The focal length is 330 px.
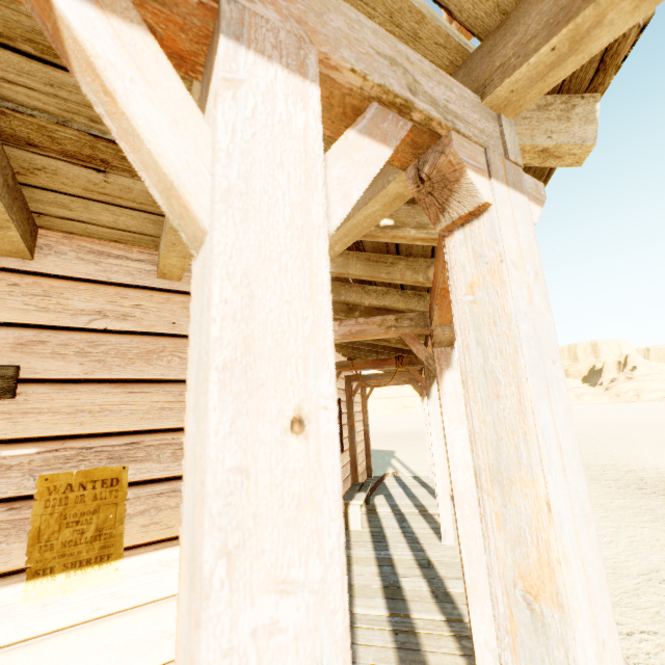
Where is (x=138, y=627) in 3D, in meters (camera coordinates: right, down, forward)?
(-0.92, 1.39, 1.57)

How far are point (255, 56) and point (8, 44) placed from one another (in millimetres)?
876

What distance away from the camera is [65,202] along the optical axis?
1.52 meters

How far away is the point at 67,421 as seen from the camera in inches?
63.1

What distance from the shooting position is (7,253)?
159 cm

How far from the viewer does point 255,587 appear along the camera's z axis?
37 centimetres

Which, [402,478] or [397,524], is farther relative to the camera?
[402,478]

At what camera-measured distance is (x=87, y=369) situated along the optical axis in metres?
1.69

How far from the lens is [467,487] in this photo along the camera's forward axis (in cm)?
259

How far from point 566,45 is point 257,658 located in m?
1.29

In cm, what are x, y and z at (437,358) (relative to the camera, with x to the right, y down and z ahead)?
(90, 23, 285)

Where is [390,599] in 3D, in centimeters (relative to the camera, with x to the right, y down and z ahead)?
(61, 283, 353)

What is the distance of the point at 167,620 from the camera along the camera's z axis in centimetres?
163

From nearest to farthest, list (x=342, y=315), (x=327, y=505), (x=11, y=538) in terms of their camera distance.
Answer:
1. (x=327, y=505)
2. (x=11, y=538)
3. (x=342, y=315)

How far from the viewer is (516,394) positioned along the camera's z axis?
76 cm

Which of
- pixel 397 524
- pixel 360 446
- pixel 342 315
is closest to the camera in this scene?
pixel 342 315

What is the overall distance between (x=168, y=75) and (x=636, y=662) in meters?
5.25

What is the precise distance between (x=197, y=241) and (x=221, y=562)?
0.42m

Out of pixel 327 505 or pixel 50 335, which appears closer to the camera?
pixel 327 505

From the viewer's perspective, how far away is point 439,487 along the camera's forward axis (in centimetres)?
497

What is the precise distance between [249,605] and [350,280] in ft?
9.72

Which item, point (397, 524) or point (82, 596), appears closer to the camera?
point (82, 596)

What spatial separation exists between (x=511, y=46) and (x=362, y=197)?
0.66m
